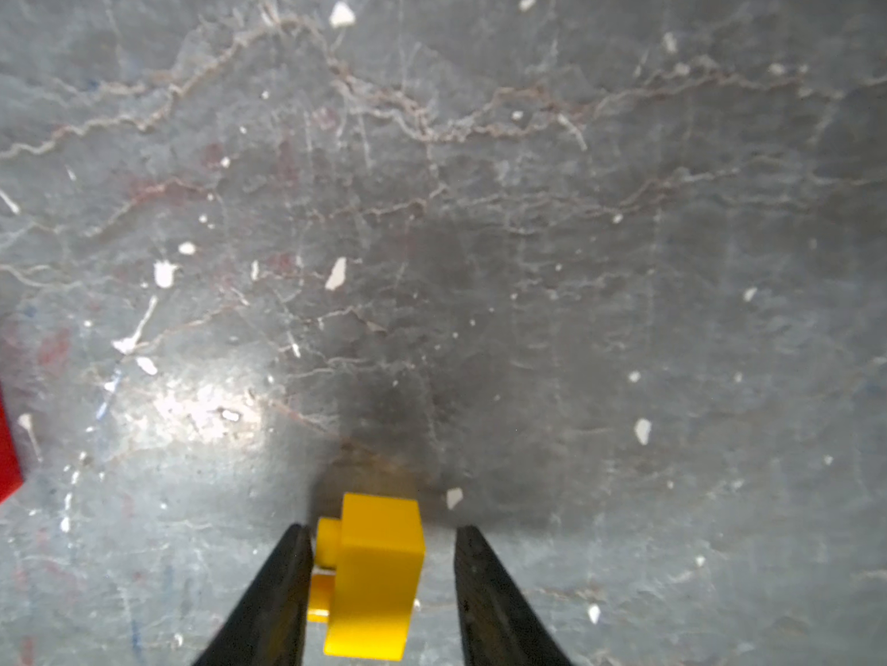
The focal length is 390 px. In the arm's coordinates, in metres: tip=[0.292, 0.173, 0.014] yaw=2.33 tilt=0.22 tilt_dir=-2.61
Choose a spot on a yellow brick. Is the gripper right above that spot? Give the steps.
Yellow brick: pixel (376, 580)
Where the gripper would land: (391, 542)
Offset right in the picture ≈ -0.004 m
Offset up in the picture ≈ 0.001 m
Picture right, in the arm's axes = (cos(yaw), sin(yaw)) = (cos(2.33), sin(2.33)) = (-0.688, 0.725)
Picture up, in the arm's axes = (-sin(yaw), cos(yaw)) = (-0.725, -0.688)
Move = offset right * picture right + offset up * picture up = -0.004 * (-0.688, 0.725) + 0.001 * (-0.725, -0.688) = (0.002, -0.004) m
New position = tip + move = (0.292, 0.173) + (0.002, -0.004) = (0.294, 0.169) m
Length of the move = sqrt(0.002^2 + (-0.004)^2) = 0.004 m
Lined up (within 0.02 m)? 0.004 < 0.02, so yes
